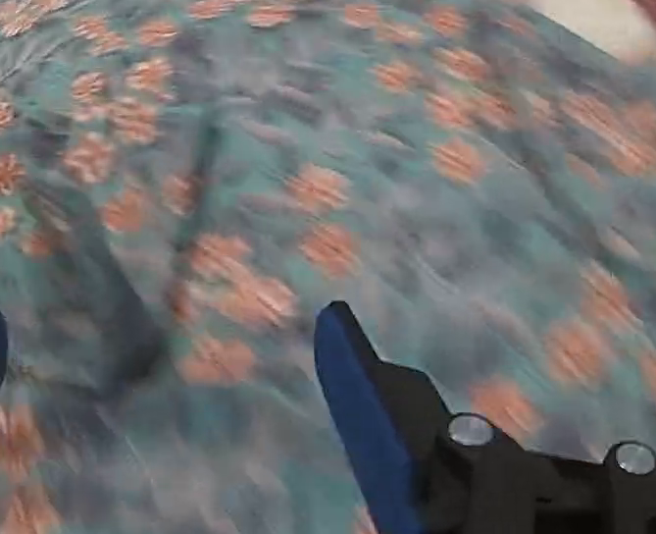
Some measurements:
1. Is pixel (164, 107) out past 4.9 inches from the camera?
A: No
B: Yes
B
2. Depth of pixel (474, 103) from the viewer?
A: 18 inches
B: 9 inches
B
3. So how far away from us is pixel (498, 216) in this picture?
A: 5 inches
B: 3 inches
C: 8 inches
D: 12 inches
C
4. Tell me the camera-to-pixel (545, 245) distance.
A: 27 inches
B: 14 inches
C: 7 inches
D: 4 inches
C
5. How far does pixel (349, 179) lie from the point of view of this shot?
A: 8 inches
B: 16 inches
A
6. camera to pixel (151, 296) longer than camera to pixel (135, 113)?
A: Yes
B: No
B
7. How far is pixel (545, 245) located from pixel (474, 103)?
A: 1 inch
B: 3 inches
B
